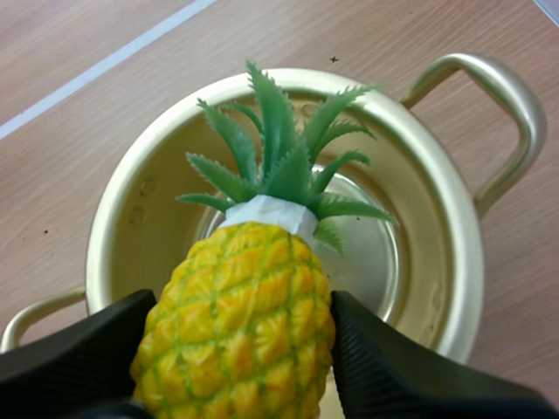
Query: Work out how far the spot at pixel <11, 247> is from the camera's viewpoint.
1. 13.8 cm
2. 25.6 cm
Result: 2.
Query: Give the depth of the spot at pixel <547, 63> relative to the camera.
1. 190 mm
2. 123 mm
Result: 1.
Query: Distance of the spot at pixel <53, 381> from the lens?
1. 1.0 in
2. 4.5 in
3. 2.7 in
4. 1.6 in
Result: 3.
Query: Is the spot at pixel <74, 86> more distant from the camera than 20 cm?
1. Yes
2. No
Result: 1.
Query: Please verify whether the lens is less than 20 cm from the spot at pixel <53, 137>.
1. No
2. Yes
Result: 1.
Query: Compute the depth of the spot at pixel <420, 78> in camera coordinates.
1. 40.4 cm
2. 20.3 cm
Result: 2.
